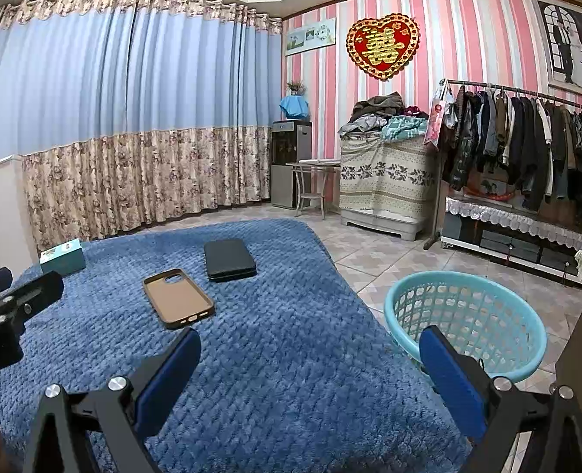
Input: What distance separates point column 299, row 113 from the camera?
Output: 2863 mm from the camera.
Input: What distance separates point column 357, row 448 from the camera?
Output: 154 mm from the camera.
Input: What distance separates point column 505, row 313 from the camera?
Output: 321 mm from the camera.
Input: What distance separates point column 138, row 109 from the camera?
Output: 2044 mm from the camera.
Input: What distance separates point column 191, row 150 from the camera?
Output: 2604 mm from the camera.
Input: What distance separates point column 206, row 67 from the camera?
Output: 2383 mm from the camera.
